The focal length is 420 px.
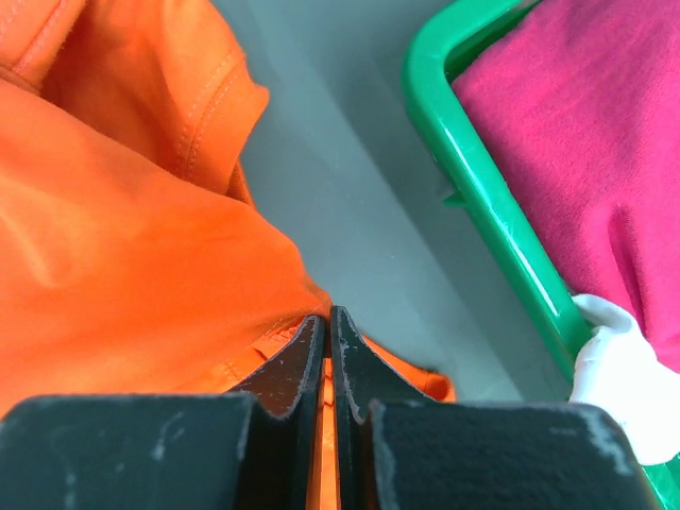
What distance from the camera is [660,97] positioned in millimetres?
136

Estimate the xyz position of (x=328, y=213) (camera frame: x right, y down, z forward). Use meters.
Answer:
(-0.005, -0.021, 0.197)

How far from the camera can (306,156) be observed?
19.2cm

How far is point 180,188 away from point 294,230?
7.1 cm

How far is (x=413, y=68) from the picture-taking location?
13.2 cm

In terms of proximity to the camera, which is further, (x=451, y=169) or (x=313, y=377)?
(x=451, y=169)

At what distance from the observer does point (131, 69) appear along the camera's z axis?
0.521 ft

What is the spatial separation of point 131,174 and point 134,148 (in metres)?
0.040

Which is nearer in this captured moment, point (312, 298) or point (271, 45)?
point (312, 298)

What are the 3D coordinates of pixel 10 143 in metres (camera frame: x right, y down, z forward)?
(-0.095, -0.033, 0.118)

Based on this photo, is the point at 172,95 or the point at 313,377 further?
the point at 172,95

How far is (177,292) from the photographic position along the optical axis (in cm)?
13.6

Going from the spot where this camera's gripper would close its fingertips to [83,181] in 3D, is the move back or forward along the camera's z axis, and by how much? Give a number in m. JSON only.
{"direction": "back", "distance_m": 0.026}

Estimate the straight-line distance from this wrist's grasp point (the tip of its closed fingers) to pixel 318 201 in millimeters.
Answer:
66

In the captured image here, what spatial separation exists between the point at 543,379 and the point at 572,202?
12.1 cm

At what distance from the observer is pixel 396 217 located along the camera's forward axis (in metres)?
0.201

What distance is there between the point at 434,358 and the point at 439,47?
0.479 feet

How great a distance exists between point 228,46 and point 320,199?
0.241 feet

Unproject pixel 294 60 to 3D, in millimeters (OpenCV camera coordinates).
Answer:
(-20, -89, 185)

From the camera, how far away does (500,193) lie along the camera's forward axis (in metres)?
0.141

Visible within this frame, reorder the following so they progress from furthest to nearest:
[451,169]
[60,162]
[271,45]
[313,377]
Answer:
[271,45], [451,169], [60,162], [313,377]

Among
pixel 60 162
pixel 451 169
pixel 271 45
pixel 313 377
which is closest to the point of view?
pixel 313 377

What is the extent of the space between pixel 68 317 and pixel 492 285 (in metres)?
0.182

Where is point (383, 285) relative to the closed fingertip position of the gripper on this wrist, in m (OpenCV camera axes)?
(0.025, -0.007, 0.056)

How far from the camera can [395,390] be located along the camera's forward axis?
0.079 m

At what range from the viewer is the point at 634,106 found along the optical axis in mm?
138

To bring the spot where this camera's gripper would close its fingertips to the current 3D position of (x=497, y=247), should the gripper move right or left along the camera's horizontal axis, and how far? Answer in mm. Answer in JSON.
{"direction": "right", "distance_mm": 61}
